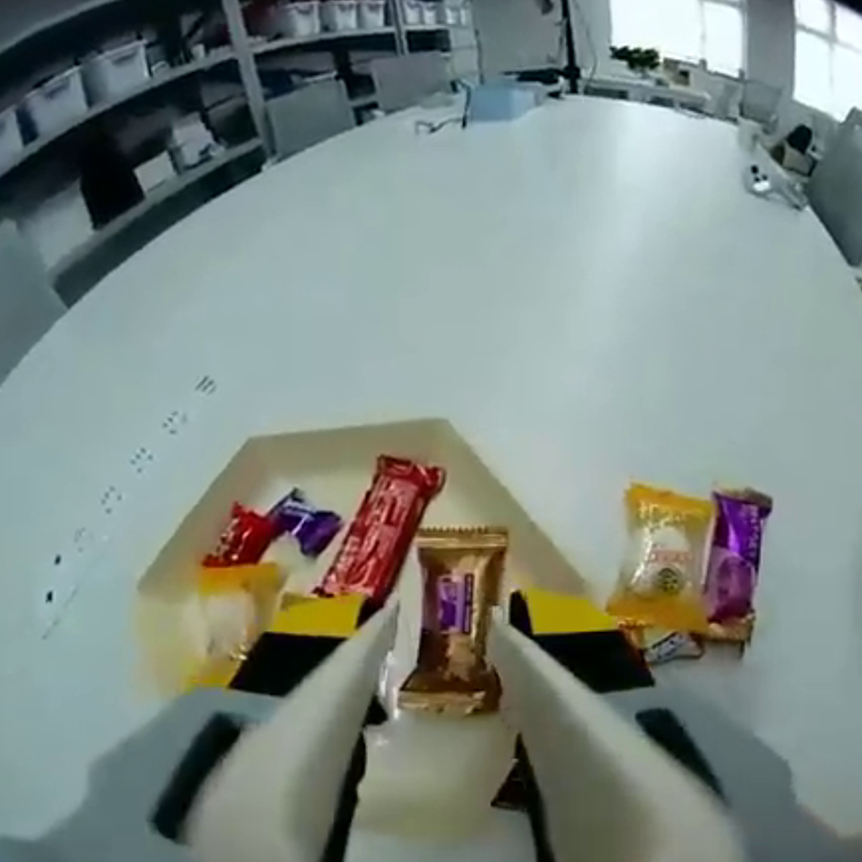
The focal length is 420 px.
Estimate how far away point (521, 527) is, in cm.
17.4
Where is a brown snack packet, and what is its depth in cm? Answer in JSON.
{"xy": [453, 678], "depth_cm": 14.1}
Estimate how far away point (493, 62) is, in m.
3.036
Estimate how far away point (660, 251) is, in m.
0.355
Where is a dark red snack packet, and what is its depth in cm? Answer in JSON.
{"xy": [382, 527], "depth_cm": 18.9}
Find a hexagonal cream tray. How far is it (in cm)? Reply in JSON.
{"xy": [330, 463], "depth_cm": 22.3}
